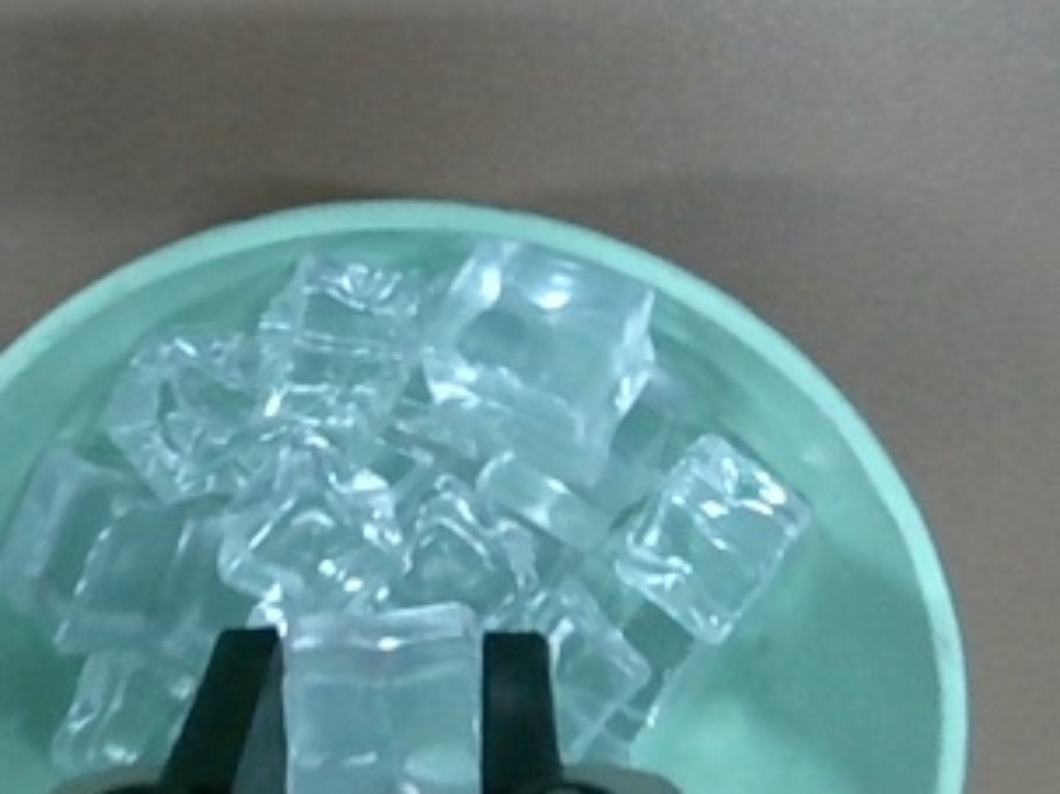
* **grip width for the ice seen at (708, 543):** 2.1 cm
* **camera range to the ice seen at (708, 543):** 18.7 cm
